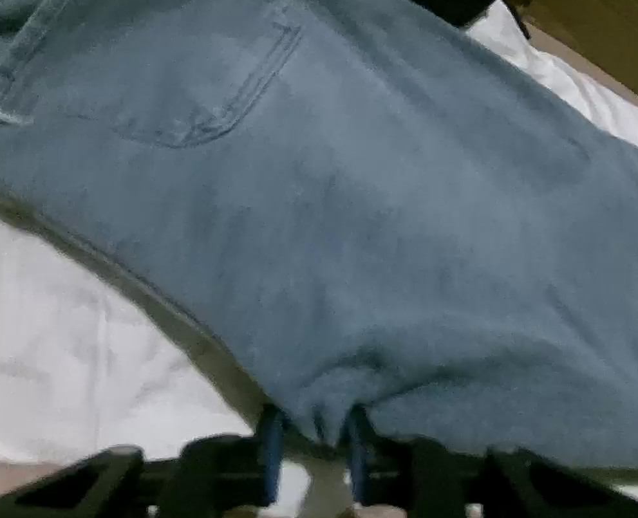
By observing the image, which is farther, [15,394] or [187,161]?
[187,161]

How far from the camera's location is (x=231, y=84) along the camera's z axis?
9.06 inches

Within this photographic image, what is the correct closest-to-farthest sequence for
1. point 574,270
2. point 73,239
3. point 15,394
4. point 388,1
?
point 15,394 < point 73,239 < point 574,270 < point 388,1

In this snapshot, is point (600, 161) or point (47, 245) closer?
point (47, 245)

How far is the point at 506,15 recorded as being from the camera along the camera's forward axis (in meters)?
0.341

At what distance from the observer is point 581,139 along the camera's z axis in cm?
28.8

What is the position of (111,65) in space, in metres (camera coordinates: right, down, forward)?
(-0.110, -0.107, 0.223)

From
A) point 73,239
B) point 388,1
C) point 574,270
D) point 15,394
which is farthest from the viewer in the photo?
point 388,1

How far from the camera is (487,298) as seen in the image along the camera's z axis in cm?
19.7

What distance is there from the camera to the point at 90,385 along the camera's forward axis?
0.529 ft

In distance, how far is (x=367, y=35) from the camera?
275mm

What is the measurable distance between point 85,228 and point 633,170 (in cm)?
35.1

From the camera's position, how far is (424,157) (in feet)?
0.790

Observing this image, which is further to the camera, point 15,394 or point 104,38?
point 104,38

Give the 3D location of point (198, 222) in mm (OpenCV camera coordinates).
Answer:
(-49, -15, 191)

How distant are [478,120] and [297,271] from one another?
0.166 metres

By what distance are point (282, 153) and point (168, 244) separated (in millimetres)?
68

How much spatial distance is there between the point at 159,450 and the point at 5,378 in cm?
7.2

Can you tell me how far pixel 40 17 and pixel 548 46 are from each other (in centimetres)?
50.0

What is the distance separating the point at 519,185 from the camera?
0.254 m

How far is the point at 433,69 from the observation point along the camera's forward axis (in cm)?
28.1

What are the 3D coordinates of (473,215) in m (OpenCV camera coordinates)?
(0.077, -0.023, 0.227)

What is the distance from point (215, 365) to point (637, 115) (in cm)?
41.5
